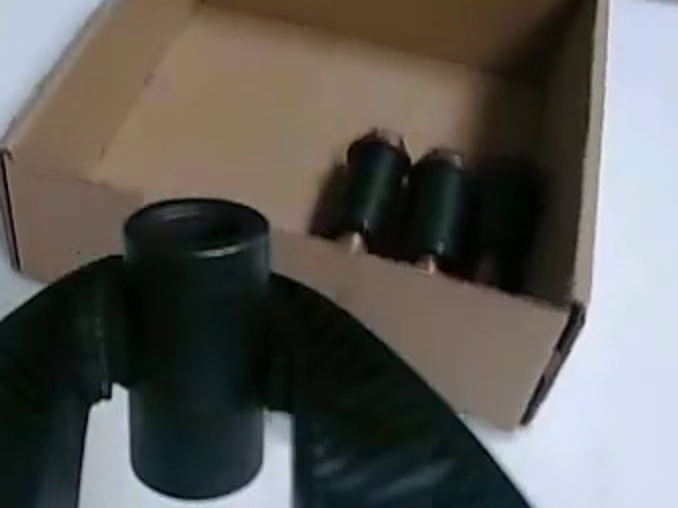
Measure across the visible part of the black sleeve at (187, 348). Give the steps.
Real size ≈ 2.0 cm
Endpoints: (125, 348), (265, 349)
Size in the image = √((265 − 125)² + (349 − 348)²) = 140 px
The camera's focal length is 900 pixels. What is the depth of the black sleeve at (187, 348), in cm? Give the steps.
Distance from the camera = focal length × real size / size in the image = 900 × 2.0 / 140 = 12.9 cm
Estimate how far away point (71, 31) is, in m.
0.361
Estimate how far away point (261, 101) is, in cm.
33.1
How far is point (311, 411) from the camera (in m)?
0.102
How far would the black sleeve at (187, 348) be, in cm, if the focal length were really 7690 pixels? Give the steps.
Distance from the camera = focal length × real size / size in the image = 7690 × 2.0 / 140 = 109.9 cm
